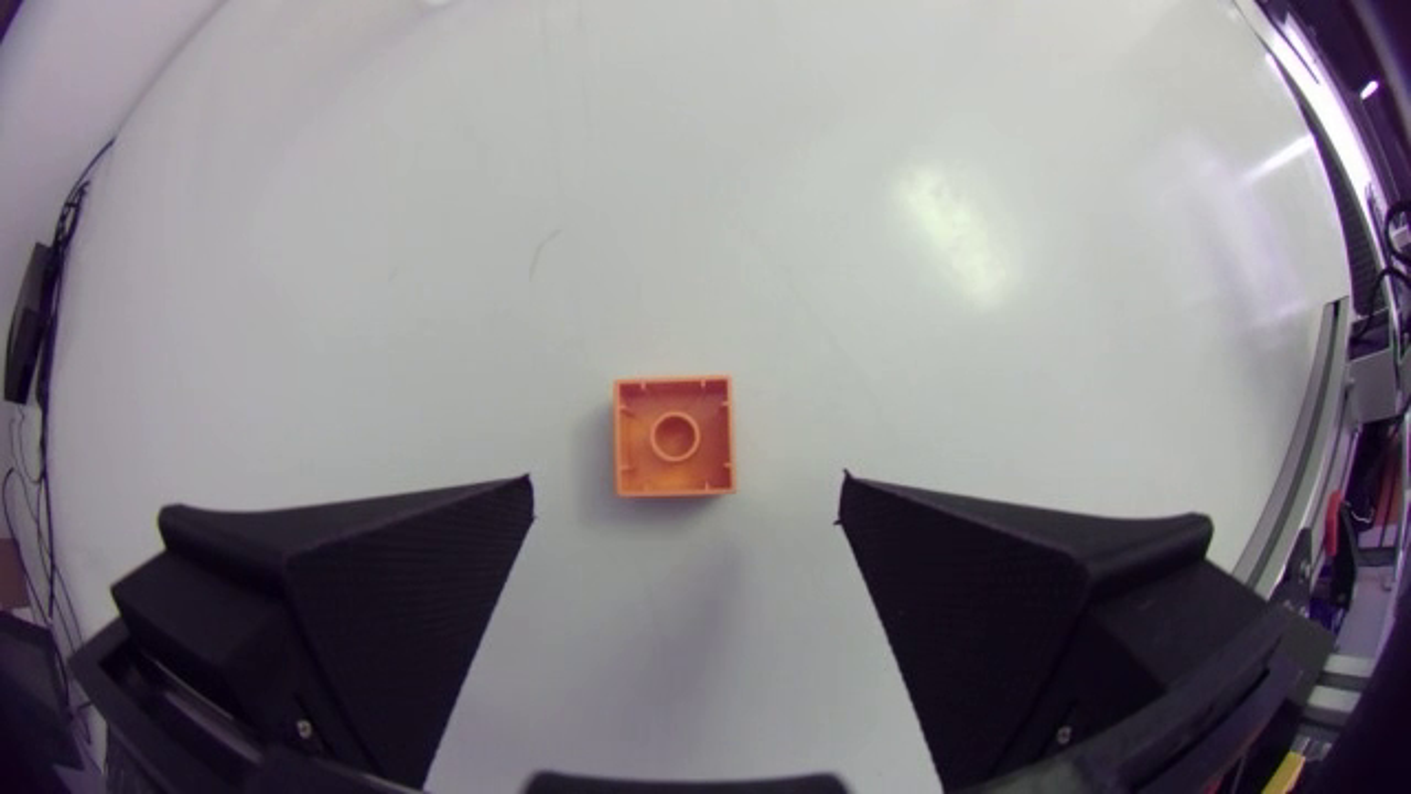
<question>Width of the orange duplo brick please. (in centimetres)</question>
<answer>Approximately 3.2 cm.</answer>
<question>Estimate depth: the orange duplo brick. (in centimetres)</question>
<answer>Approximately 13.3 cm.</answer>
